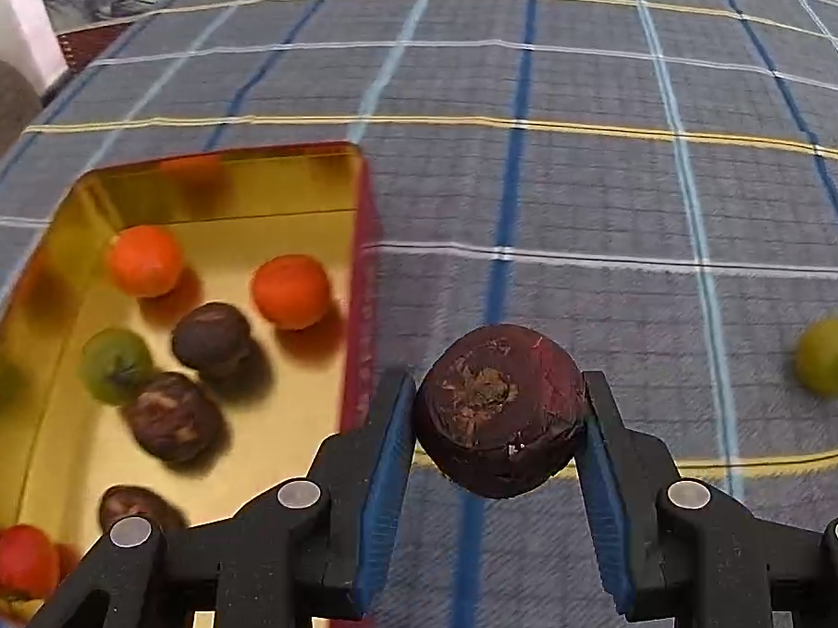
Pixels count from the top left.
Laying a cloth over one half of the frame, left or right, which half leaves the orange fruit located at [289, 289] uncovered? Right.
If the camera were level and pointing due south, would the orange fruit located at [289, 289] be toward the east or west? East.
A box must be placed so both the dark purple fruit located at [499, 411] and the green fruit located at [115, 356] are to its right in the image. Which one should it sit just beside, the green fruit located at [115, 356] or the dark purple fruit located at [499, 411]? The green fruit.
If a caption for this image read 'the dark purple fruit located at [499, 411] is on the right, the green fruit located at [115, 356] is on the left', would the caption contain an error? No.
A rangefinder aimed at the dark purple fruit located at [499, 411] accidentally measured the orange fruit located at [289, 289] instead. Is the resulting reading for the dark purple fruit located at [499, 411] too high or too low? Too high.
